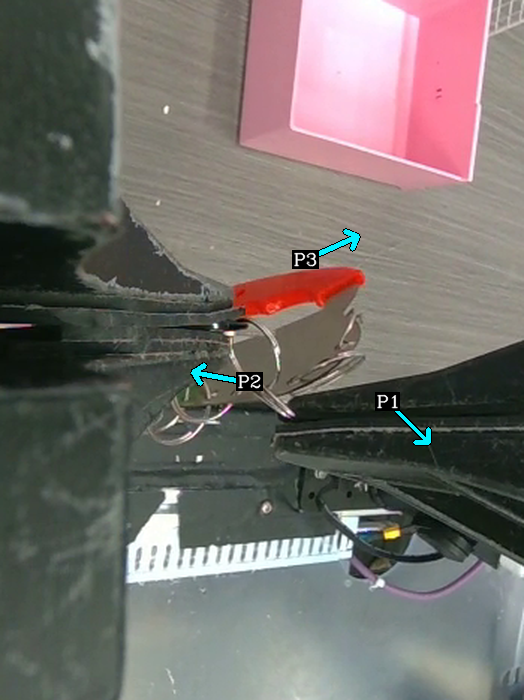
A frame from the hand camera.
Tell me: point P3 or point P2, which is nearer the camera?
point P2

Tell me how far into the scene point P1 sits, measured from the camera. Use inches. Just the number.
4.6

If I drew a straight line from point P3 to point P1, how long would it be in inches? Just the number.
15.4

